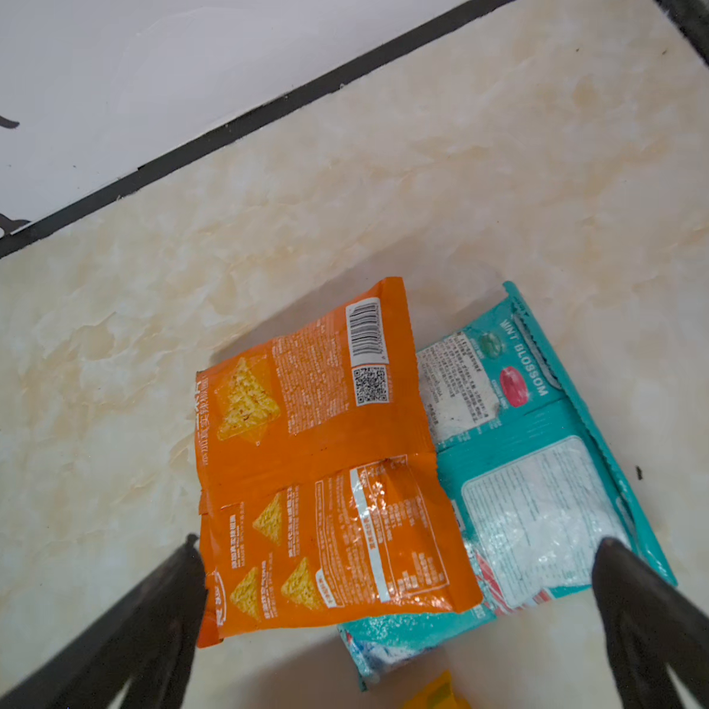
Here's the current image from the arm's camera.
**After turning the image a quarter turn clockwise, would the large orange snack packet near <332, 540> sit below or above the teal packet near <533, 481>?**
above

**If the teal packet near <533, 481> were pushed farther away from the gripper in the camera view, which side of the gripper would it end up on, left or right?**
right

